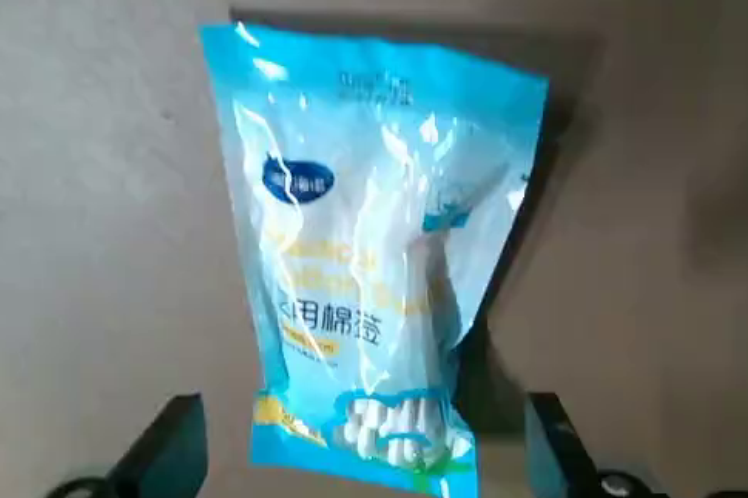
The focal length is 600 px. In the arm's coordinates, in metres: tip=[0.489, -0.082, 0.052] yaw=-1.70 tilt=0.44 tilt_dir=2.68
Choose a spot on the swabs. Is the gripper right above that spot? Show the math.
Swabs: at (372, 252)
Spot straight below the gripper: (393, 312)
Gap right in the image: about -0.007 m
Gap up in the image: about 0.019 m
Image right, in the arm's axes = (cos(yaw), sin(yaw)) = (cos(-1.70), sin(-1.70)) = (-0.129, -0.992)
Image up, in the arm's axes = (-sin(yaw), cos(yaw)) = (0.992, -0.129)
Move = gap right * image right + gap up * image up = -0.007 * (-0.129, -0.992) + 0.019 * (0.992, -0.129) = (0.020, 0.004) m
Goal = tip + move = (0.489, -0.082) + (0.020, 0.004) = (0.509, -0.078) m
Distance to move = sqrt(0.020^2 + 0.004^2) = 0.02040 m
Lined up (within 0.02 m)? 0.02040 >= 0.02, so no
